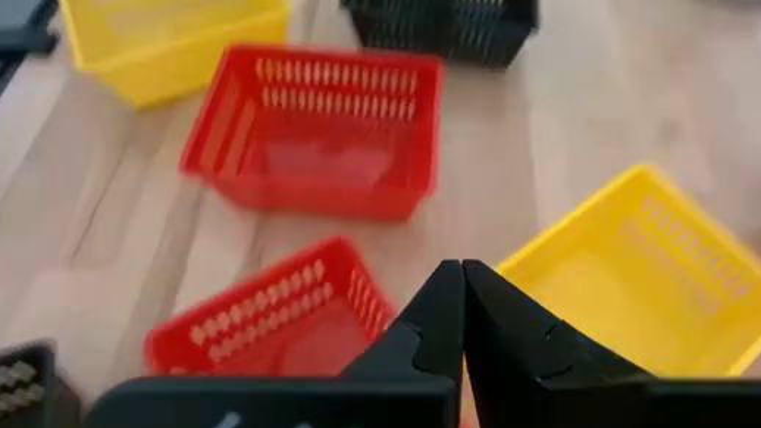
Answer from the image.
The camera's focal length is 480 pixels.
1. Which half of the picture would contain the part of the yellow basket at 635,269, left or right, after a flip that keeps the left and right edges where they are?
right
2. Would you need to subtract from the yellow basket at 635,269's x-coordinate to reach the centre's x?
yes
